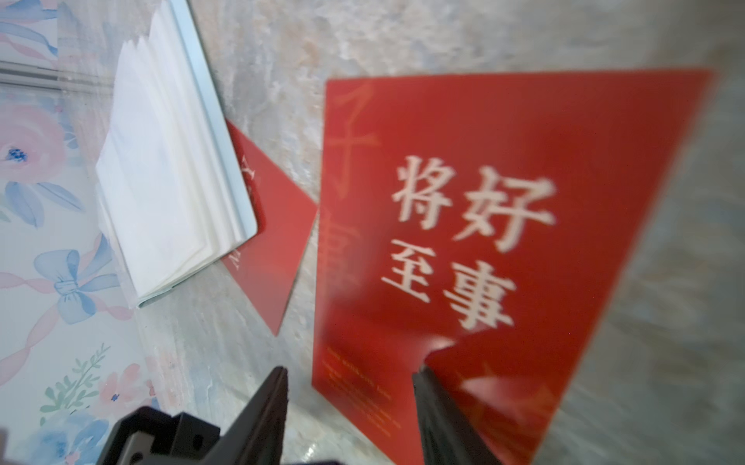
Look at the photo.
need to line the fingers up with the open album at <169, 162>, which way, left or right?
left
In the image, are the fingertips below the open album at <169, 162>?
yes
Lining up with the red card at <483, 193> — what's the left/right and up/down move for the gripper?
right 3.6 cm, then up 6.4 cm
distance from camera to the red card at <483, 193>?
approximately 7.4 cm
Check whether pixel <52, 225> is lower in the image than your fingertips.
no
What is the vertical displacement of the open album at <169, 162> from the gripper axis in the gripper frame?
up 4.5 cm
